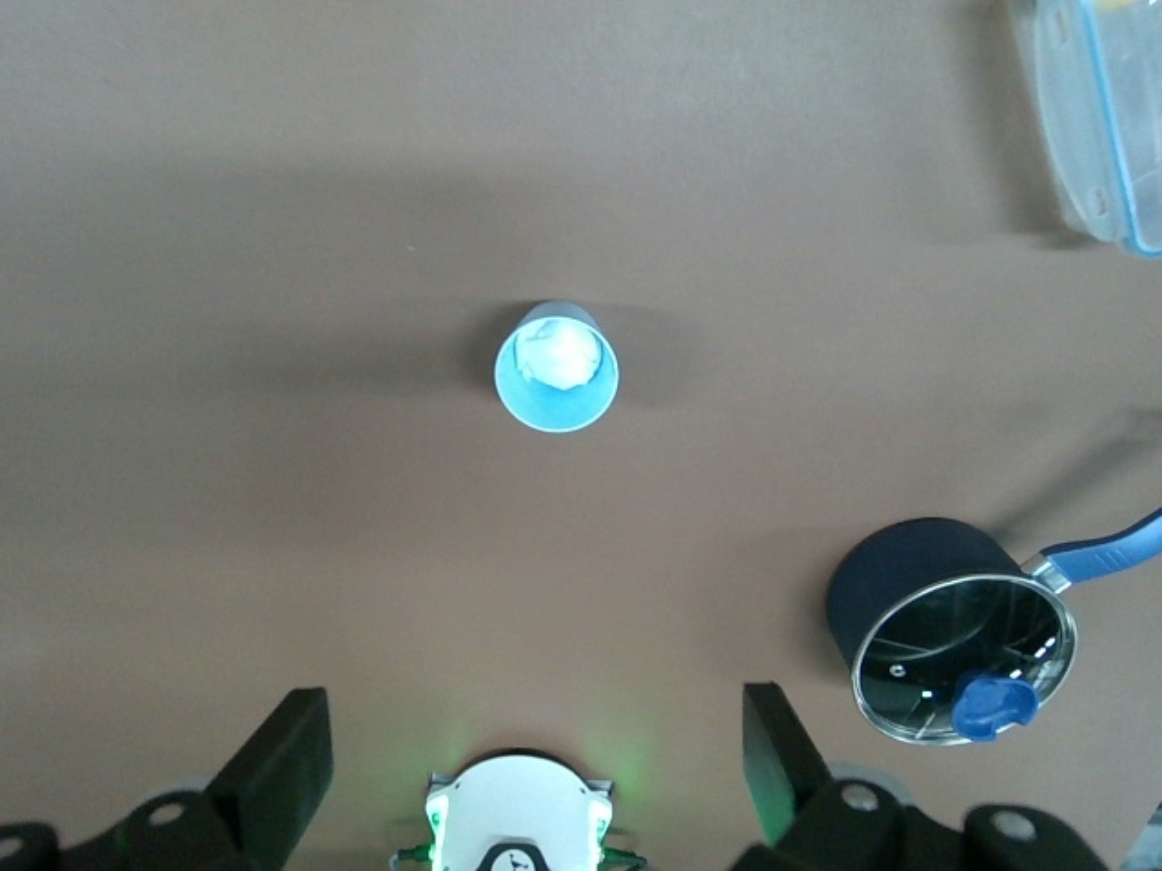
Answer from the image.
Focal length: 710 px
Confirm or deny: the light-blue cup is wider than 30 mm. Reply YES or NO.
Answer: YES
